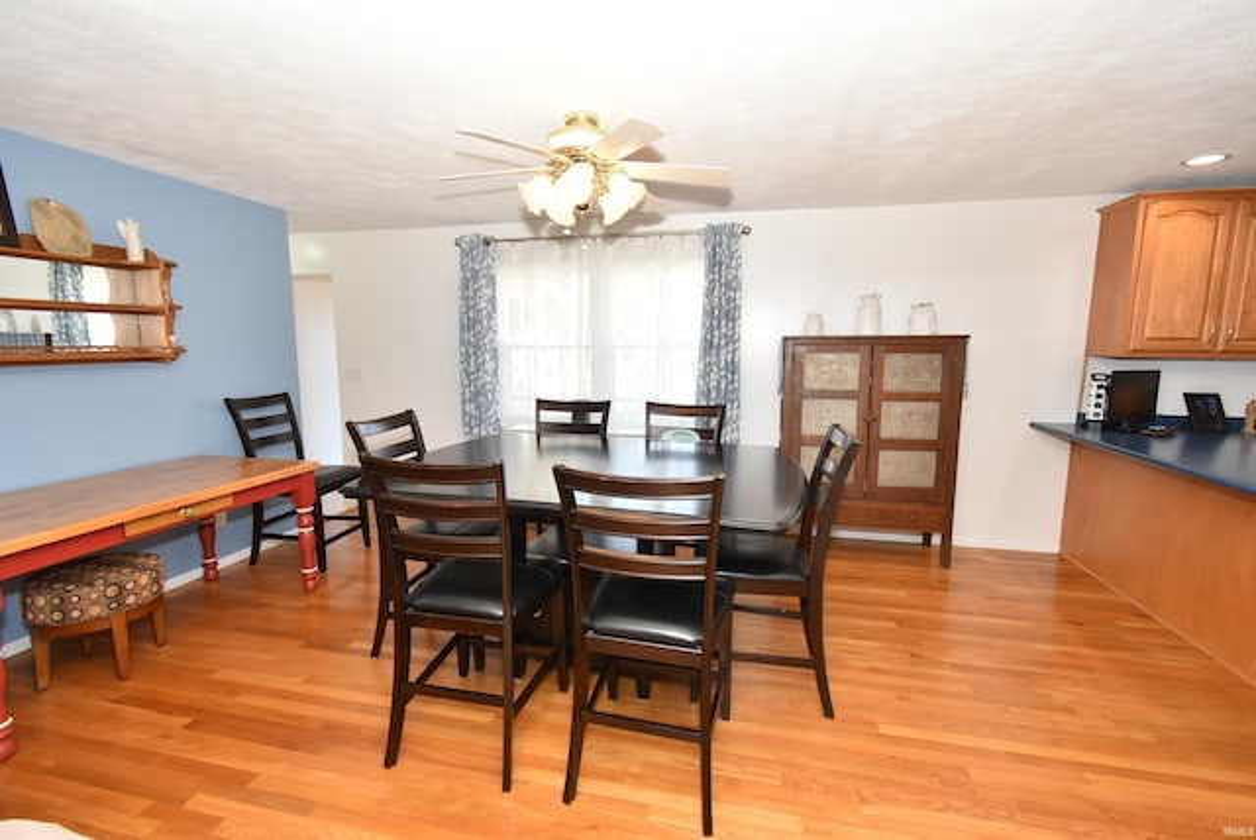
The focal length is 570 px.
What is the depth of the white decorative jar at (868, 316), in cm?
371.1
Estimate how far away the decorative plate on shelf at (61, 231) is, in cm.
256.0
